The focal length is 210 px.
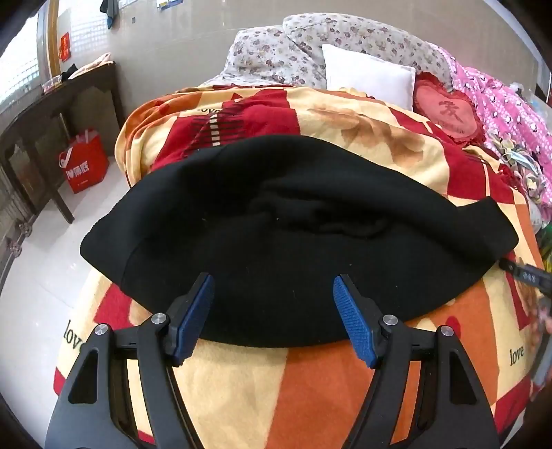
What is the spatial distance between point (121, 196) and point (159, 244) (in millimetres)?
1230

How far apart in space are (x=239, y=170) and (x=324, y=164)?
0.10m

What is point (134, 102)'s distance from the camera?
1.10 meters

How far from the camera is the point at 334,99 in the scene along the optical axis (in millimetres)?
374

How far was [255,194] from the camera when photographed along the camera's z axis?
21.5 cm

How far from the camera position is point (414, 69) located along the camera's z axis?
57.7 cm

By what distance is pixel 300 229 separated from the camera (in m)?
0.20

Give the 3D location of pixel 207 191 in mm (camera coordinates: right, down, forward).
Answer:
(-60, -32, 186)

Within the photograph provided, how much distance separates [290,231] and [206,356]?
5.32 inches

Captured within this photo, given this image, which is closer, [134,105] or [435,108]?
[435,108]

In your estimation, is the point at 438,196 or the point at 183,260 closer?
the point at 183,260

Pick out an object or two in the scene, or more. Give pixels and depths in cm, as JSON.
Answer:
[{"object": "black pants", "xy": [293, 235], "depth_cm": 20.0}]

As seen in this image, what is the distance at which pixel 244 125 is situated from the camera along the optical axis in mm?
292

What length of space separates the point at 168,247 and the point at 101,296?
4.34 inches

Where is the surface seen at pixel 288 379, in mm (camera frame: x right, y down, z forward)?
(11, 113, 128)

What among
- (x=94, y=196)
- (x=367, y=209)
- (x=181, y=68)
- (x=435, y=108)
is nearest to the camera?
(x=367, y=209)

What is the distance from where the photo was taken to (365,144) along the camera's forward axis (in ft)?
0.90

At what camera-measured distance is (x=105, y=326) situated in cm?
6.2
